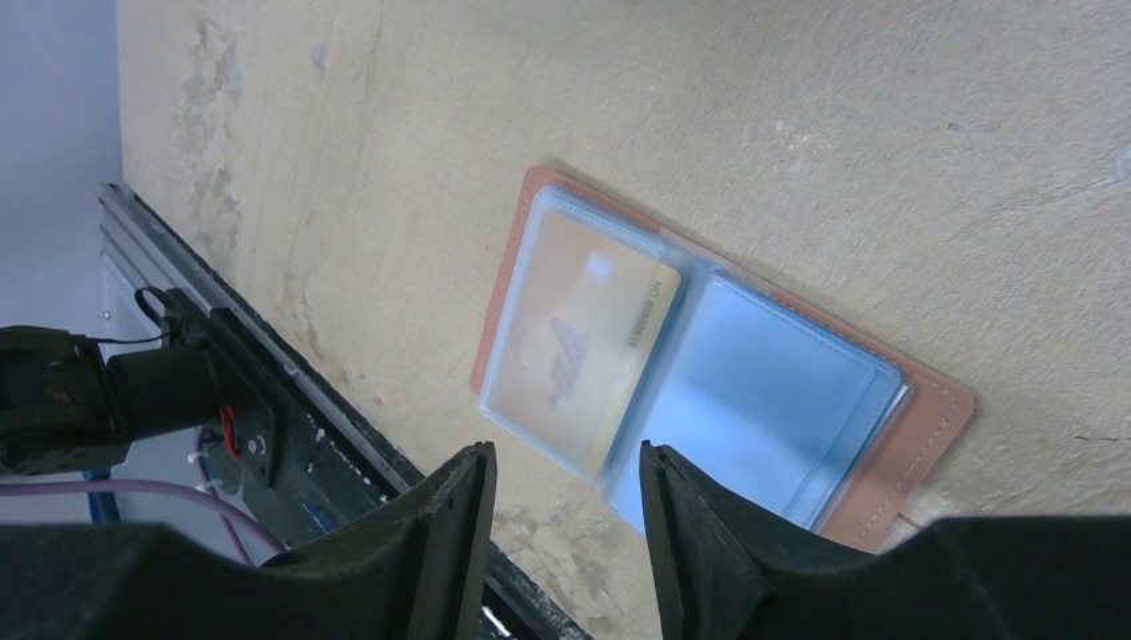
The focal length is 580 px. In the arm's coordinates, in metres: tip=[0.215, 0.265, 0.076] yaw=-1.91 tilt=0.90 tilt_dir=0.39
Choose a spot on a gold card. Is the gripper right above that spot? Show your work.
Gold card: at (599, 290)
Going straight down, the gripper lands at: (673, 385)
Error right in the image ≈ -0.027 m
Error up in the image ≈ 0.029 m
Image right, in the arm's axes = (cos(yaw), sin(yaw)) = (cos(-1.91), sin(-1.91)) = (-0.333, -0.943)
Image up, in the arm's axes = (-sin(yaw), cos(yaw)) = (0.943, -0.333)
Move = error right * image right + error up * image up = -0.027 * (-0.333, -0.943) + 0.029 * (0.943, -0.333) = (0.036, 0.016) m
Target = tip + move = (0.215, 0.265) + (0.036, 0.016) = (0.251, 0.281) m
Length of the move = sqrt(0.036^2 + 0.016^2) = 0.039 m
Lined up (within 0.02 m)? 0.039 >= 0.02, so no
